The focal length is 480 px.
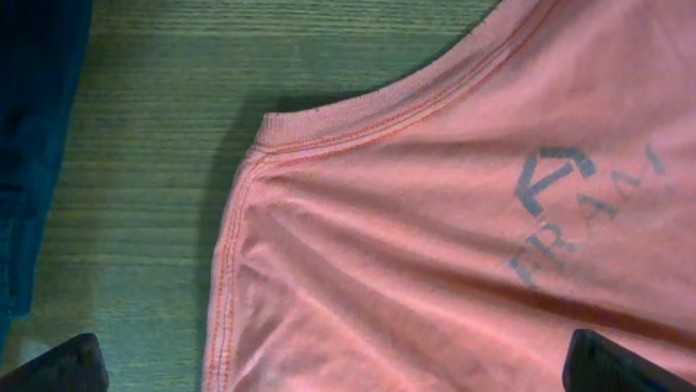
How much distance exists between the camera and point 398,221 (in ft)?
0.742

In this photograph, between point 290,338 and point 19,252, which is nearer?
point 19,252

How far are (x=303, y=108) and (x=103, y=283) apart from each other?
12.0cm

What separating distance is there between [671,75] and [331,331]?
21.4cm

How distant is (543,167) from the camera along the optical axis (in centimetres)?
23.4

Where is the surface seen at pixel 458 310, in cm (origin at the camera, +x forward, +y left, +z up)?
(23.1, -5.3, -5.5)

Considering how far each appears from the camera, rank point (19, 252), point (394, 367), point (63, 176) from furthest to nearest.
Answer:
point (394, 367), point (63, 176), point (19, 252)

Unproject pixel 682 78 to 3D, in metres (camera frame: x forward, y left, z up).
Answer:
(0.242, -0.170, 0.060)

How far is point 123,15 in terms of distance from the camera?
0.208 meters

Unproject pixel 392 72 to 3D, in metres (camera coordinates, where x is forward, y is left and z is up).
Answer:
(0.224, -0.021, 0.058)

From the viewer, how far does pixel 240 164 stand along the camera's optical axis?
0.212 m

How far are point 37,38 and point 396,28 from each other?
0.149 m

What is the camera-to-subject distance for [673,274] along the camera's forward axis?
0.803ft

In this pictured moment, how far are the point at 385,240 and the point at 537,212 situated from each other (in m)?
0.077

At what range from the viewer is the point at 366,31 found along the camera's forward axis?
22.2 centimetres

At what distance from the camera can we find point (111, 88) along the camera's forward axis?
208 millimetres

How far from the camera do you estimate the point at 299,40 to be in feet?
0.715

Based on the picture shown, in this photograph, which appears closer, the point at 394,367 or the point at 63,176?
the point at 63,176

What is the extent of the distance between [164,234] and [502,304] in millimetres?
163

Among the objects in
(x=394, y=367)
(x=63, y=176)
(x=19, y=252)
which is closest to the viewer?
(x=19, y=252)

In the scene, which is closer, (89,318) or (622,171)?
(89,318)

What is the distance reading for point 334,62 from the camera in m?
0.220

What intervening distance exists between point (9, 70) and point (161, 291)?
107 mm
